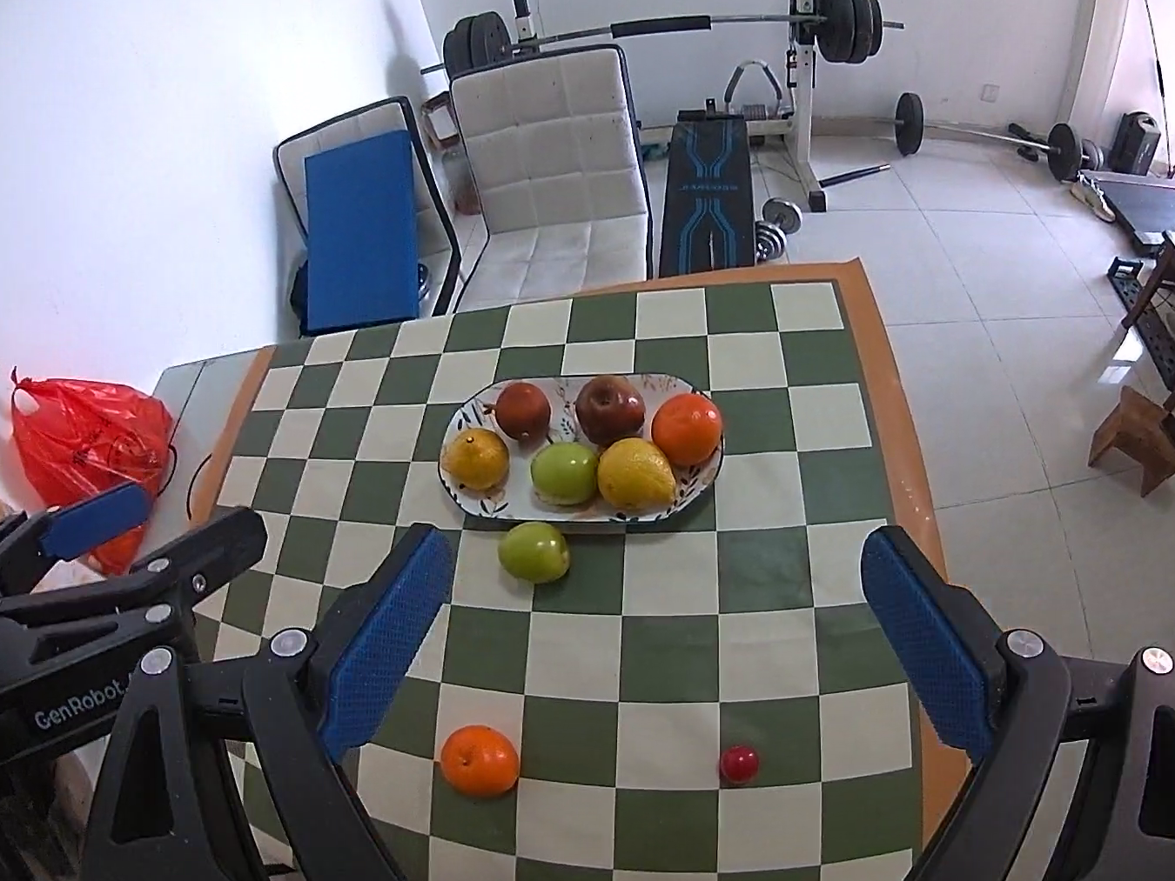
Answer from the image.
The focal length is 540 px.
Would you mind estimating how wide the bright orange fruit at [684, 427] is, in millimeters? 59mm
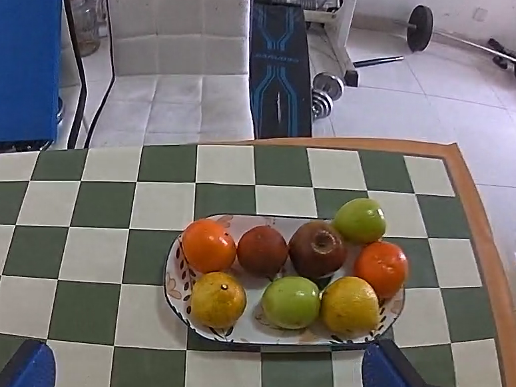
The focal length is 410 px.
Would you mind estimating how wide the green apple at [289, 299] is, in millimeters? 60mm
